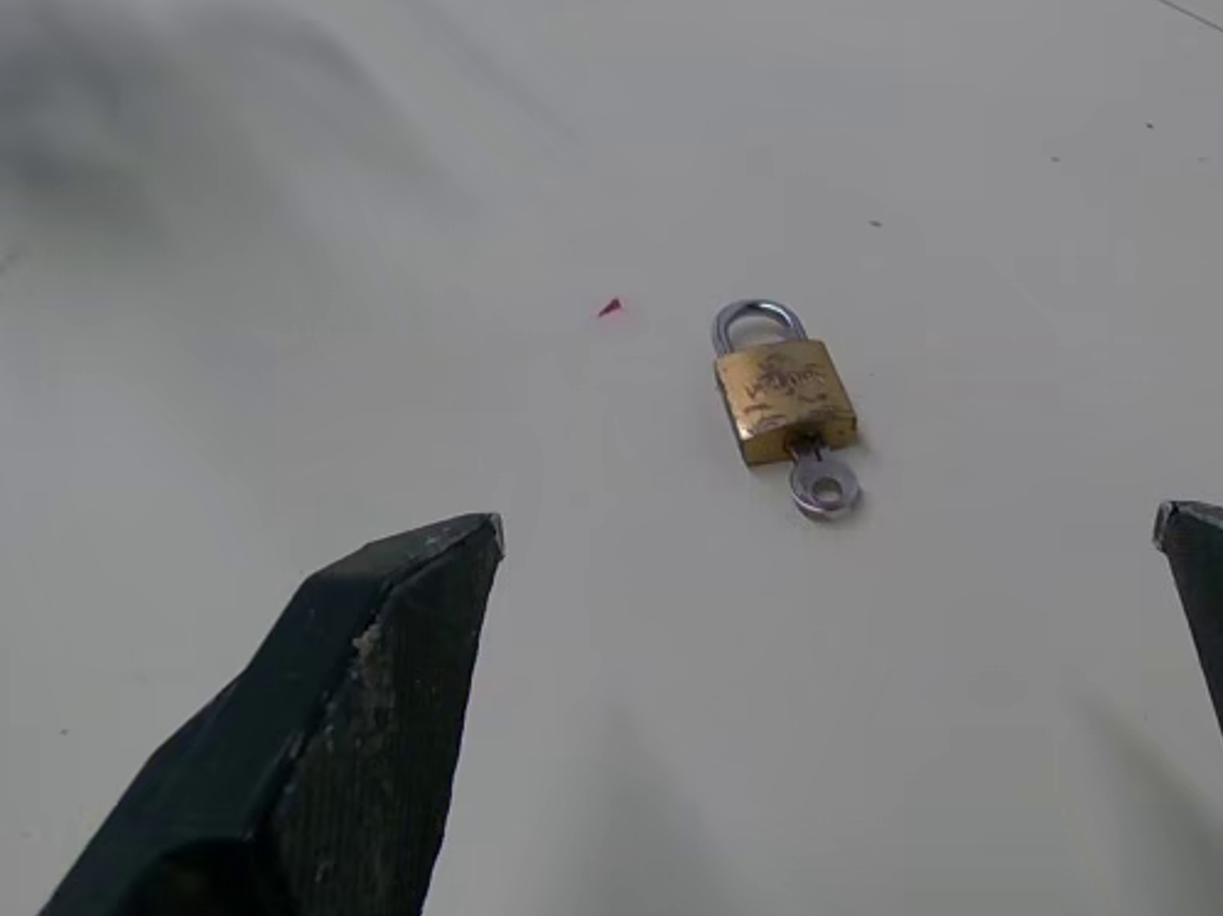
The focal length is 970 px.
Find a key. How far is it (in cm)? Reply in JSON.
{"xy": [823, 485], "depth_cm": 18.9}
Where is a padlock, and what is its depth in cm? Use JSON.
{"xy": [784, 396], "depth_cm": 19.2}
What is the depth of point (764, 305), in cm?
21.8
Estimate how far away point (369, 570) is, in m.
0.078
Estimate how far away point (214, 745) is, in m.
0.061
